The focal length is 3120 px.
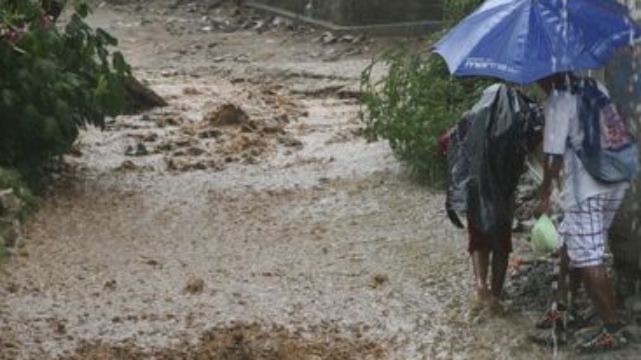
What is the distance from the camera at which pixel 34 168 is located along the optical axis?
2191 cm

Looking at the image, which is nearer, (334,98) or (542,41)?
(542,41)

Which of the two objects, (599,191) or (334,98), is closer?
(599,191)

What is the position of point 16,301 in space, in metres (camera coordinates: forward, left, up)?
(16.87, 1.64, -0.66)

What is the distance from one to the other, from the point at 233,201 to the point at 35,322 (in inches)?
233

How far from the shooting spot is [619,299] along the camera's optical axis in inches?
617

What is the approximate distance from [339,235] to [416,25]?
17.7 meters

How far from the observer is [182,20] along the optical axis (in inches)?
1886

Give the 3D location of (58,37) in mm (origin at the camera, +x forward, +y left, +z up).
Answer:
(22250, 1871, 1017)

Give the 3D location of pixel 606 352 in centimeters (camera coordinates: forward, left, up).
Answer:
(1467, -135, -81)

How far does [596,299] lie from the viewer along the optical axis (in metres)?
14.8

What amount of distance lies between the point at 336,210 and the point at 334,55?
16255 mm

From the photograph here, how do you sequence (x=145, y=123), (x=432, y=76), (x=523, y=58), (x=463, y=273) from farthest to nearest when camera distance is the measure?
1. (x=145, y=123)
2. (x=432, y=76)
3. (x=463, y=273)
4. (x=523, y=58)

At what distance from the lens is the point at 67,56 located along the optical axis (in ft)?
74.9

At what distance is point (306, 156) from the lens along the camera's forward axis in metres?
25.0

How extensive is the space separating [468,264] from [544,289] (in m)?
1.31

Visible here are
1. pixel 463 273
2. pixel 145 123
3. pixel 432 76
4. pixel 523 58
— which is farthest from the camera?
pixel 145 123

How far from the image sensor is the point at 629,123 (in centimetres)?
1545

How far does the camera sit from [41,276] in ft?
58.8

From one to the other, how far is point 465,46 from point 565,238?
1.05m

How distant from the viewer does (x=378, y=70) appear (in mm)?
33619

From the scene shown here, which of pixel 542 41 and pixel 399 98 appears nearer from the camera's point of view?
pixel 542 41

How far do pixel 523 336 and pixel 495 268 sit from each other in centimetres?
83
